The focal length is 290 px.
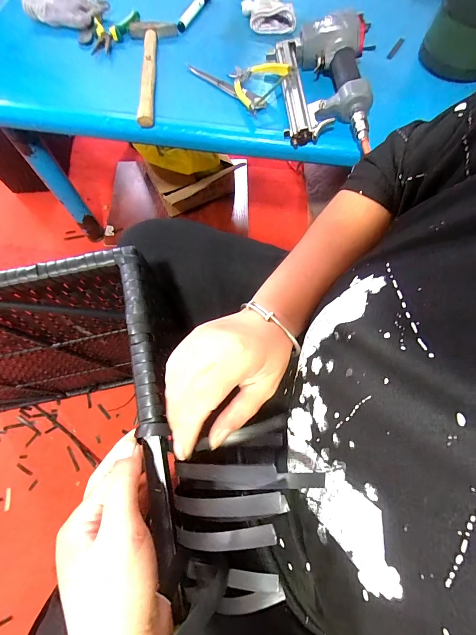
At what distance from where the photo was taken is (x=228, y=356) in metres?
0.20

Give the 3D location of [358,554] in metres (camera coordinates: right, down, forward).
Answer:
(0.063, 0.124, 0.151)

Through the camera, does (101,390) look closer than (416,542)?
No

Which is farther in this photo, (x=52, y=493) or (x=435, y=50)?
(x=52, y=493)

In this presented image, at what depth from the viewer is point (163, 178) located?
960mm

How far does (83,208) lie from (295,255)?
2.811ft

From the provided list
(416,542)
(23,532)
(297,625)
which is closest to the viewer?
(416,542)

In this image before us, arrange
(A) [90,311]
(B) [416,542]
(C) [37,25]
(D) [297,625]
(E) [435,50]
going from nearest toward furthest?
(B) [416,542]
(D) [297,625]
(A) [90,311]
(E) [435,50]
(C) [37,25]

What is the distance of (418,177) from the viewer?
0.24 metres

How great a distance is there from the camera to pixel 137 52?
22.65 inches

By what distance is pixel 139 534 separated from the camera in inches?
6.46

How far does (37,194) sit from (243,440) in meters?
1.32

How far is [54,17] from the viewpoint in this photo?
59.7cm

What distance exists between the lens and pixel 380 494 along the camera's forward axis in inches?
5.83

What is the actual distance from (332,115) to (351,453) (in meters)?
0.53

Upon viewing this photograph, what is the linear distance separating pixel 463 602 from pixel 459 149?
0.843ft

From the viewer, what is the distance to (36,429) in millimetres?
821

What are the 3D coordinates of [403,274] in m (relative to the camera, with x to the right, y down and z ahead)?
(0.106, -0.028, 0.185)

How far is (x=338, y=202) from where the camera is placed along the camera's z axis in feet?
0.97

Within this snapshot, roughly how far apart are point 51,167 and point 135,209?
13.30 inches

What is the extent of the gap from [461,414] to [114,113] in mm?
660

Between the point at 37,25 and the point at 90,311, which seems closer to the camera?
the point at 90,311

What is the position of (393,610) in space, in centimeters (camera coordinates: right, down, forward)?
(7.0, 13.1, 12.9)
